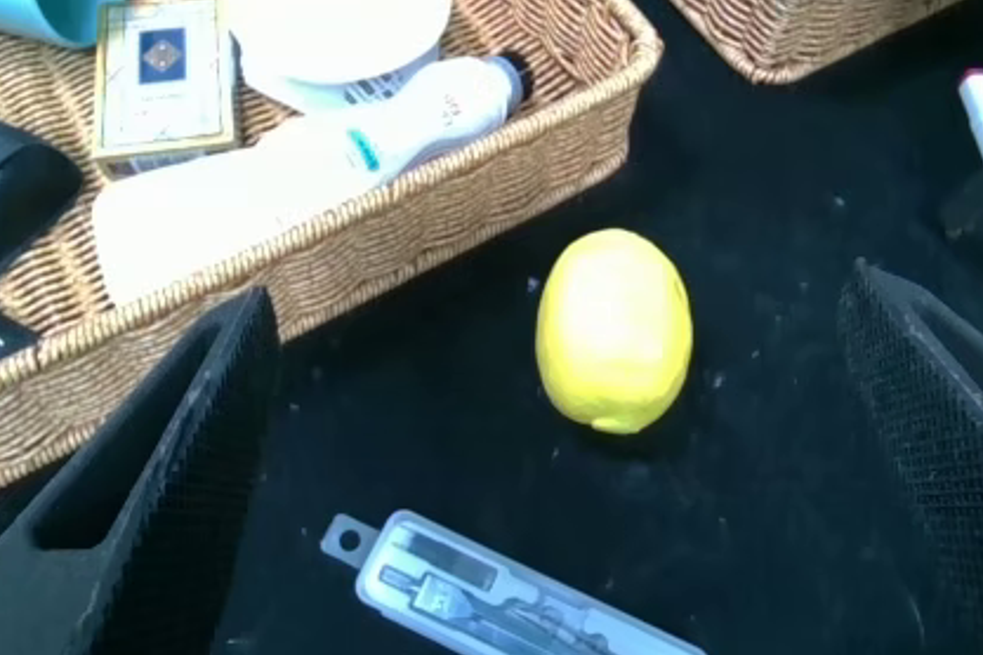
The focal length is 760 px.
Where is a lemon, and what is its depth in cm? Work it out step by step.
Position in the image: (614, 307)
Endpoints: (614, 229), (614, 432)
Span in the image = 432 - 229 = 203 px
True span ≈ 7.8 cm
Depth = focal length · true span / span in the image = 760 · 7.8 / 203 = 29.2 cm
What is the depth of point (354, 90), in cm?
34.4
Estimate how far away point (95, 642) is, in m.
0.065
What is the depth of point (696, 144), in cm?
38.7
